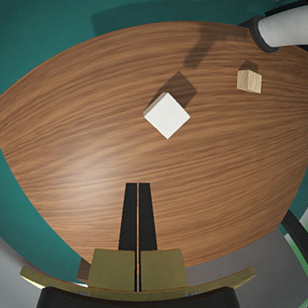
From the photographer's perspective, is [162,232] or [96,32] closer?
[162,232]

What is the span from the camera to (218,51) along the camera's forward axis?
0.189 meters

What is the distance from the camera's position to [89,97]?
0.204 m

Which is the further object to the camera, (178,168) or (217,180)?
(217,180)

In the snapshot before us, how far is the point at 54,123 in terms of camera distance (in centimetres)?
21.2

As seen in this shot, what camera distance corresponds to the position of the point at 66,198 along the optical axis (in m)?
0.286

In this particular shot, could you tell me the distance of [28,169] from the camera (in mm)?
243

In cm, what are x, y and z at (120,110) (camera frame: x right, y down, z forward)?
(-5.4, -7.2, 22.0)

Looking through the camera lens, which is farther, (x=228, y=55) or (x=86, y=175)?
(x=86, y=175)

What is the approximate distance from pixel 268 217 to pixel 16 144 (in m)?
0.926

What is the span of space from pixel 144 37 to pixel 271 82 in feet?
0.947

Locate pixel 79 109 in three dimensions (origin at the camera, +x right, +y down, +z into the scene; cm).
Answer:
(-12.7, -7.7, 21.0)

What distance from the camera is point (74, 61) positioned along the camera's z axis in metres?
0.173

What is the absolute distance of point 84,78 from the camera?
0.619ft

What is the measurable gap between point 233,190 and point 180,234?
0.207 metres

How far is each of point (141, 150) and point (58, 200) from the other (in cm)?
25.2

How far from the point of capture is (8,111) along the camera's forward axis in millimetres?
179
